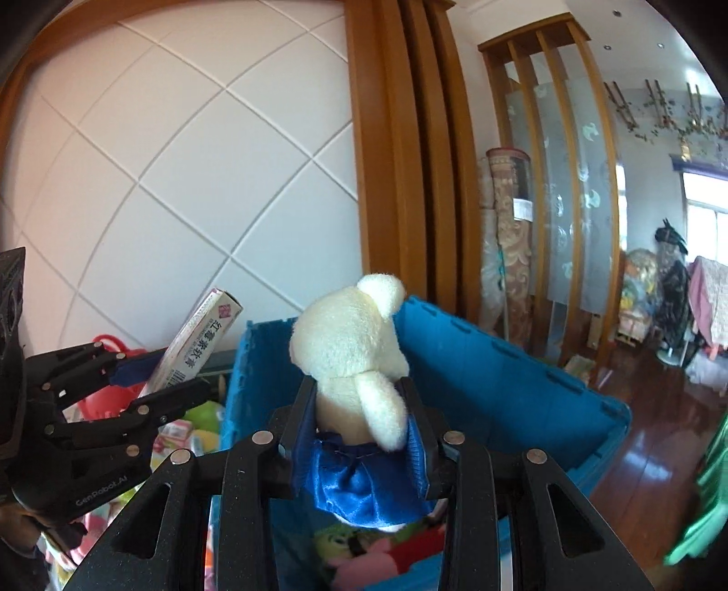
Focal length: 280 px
> Give the pixel coordinates of any box.
(x=200, y=337)
> How far away from the viewer does the open blue crate at pixel (x=492, y=378) sit, in cm?
40.8 cm
> How far is the point at (x=377, y=390) from me, looking through this camera, in cm?
10.2 cm
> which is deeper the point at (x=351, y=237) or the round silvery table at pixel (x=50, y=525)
Not in the image
> Need depth of the point at (x=138, y=192) from the camera. (in cm)
62.1 cm
